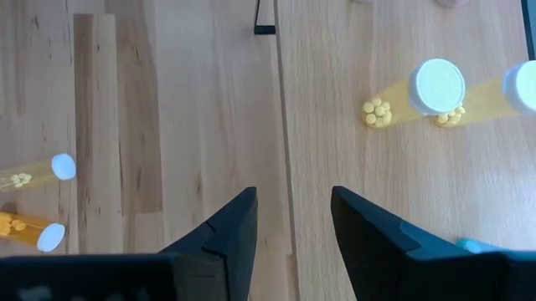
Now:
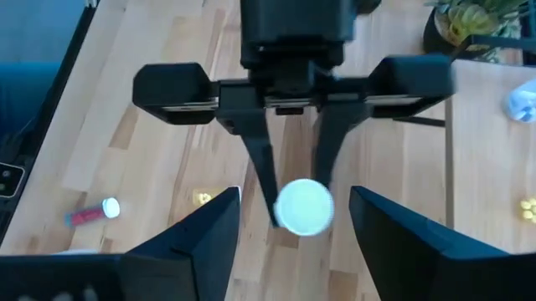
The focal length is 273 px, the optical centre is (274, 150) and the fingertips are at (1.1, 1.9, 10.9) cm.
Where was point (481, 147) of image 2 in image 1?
[316, 42]
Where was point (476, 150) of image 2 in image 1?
[310, 47]
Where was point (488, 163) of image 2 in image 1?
[326, 61]
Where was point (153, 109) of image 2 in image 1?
out of view
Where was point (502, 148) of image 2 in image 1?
[342, 39]
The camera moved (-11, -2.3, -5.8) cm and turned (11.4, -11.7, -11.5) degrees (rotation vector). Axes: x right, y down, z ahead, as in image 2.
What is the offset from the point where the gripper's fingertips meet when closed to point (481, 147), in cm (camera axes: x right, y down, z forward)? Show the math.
Match in image 1: (316, 42)
Lens distortion: small
With the camera's turn undone = (316, 42) rotated by (-11.4, 11.7, 11.5) degrees = (387, 112)
Disparity in x = 387 − 481 = -94 px
Pixels from centre = 387 − 274 = 113 px
Depth = (focal length × move right − pixels from centre × move ahead) / disparity = (273 × (-11) − 113 × (-5.8)) / (-94) = (-3003 − (-655.4)) / (-94) = -2347.6 / (-94) = 25.0 cm
Right of the camera ≈ 19.2 cm
Down from the camera ≈ -0.3 cm
Offset = (right, down, depth) − fingertips = (19.2, -0.3, 25.0) − (1.1, 1.9, 10.9) = (18.1, -2.2, 14.1) cm
Between the fingers? no
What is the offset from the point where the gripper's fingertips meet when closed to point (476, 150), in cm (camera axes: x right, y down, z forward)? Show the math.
Match in image 1: (310, 47)
Lens distortion: small
With the camera's turn undone = (310, 47) rotated by (-11.4, 11.7, 11.5) degrees = (380, 116)
Disparity in x = 380 − 476 = -96 px
Pixels from centre = 380 − 274 = 106 px
Depth = (focal length × move right − pixels from centre × move ahead) / disparity = (273 × (-11) − 106 × (-5.8)) / (-96) = (-3003 − (-614.8)) / (-96) = -2388.2 / (-96) = 24.9 cm
Right of the camera ≈ 18.7 cm
Down from the camera ≈ 0.0 cm
Offset = (right, down, depth) − fingertips = (18.7, 0.0, 24.9) − (1.1, 1.9, 10.9) = (17.6, -1.9, 14.0) cm
Between the fingers? no
